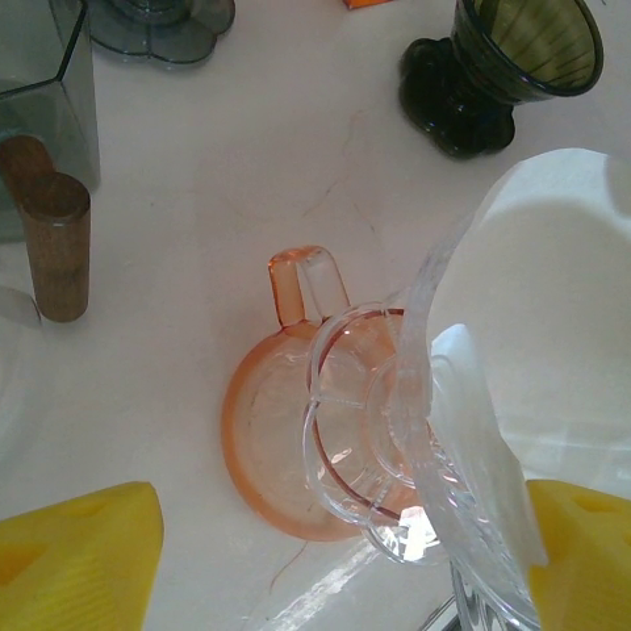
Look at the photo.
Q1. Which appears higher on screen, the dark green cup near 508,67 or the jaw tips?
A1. The dark green cup near 508,67.

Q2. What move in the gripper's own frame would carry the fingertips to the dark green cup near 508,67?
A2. Right: 94 millimeters, up: 72 millimeters, forward: 244 millimeters.

